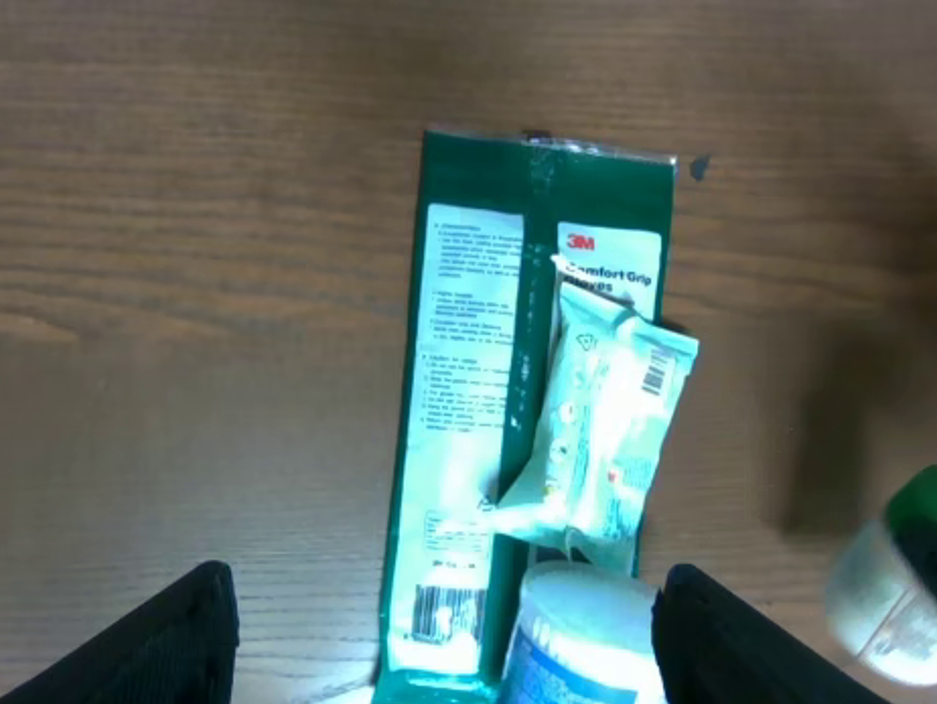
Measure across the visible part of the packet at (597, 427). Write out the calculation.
True size ≈ 12.4 cm
Opposite edges: (561, 548), (632, 313)
Size in the image = √((632 − 561)² + (548 − 313)²) = 245 px
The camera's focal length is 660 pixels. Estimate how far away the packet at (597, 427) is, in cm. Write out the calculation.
Depth = focal length × true size / size in the image = 660 × 12.4 / 245 = 33.4 cm
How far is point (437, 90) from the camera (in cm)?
35.8
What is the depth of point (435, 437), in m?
0.341
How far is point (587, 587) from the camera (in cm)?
31.7
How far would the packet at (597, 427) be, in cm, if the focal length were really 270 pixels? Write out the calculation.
Depth = focal length × true size / size in the image = 270 × 12.4 / 245 = 13.7 cm
